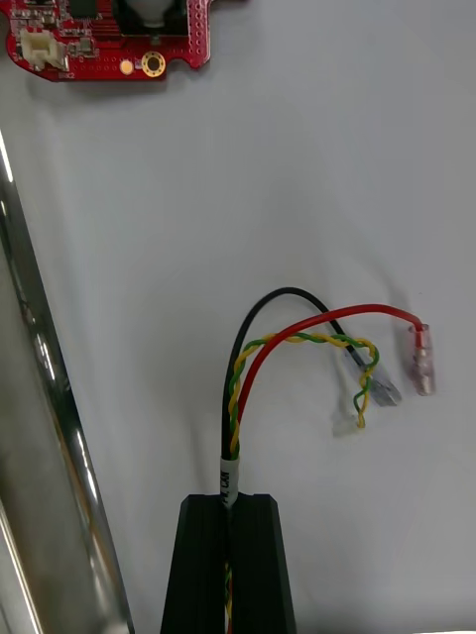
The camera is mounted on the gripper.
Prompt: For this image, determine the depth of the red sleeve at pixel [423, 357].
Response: 4.6in

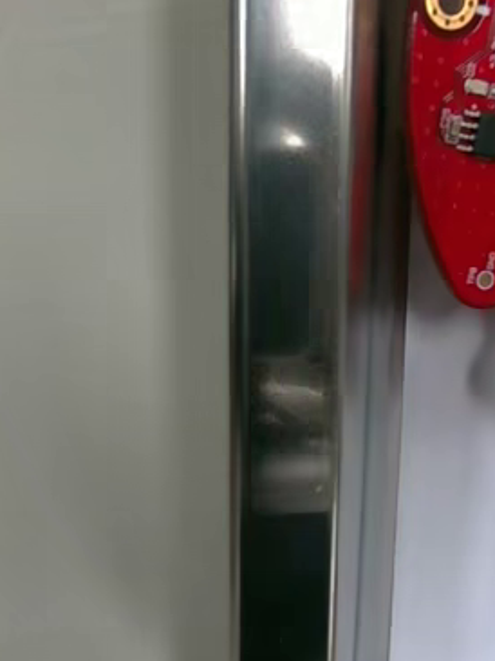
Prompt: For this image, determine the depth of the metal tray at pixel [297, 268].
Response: 2.8in

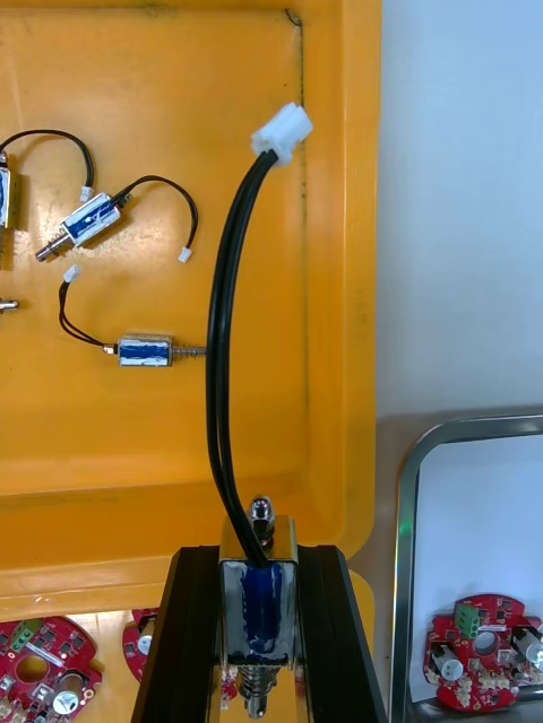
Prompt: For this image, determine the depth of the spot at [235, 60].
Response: 9.4in

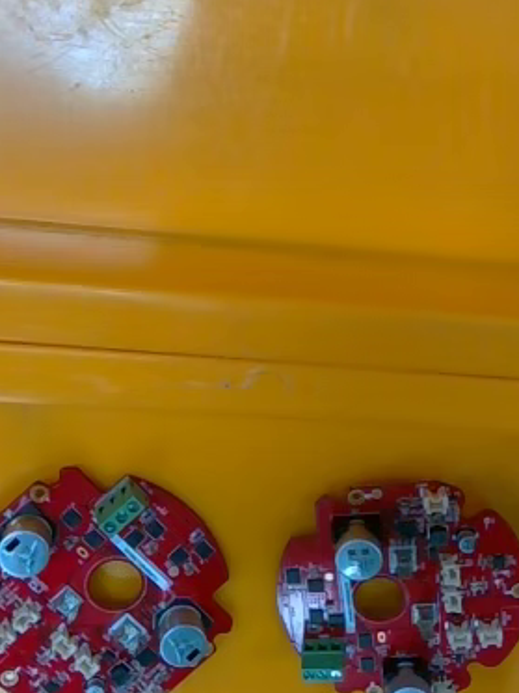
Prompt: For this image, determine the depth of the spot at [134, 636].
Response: 10.1in

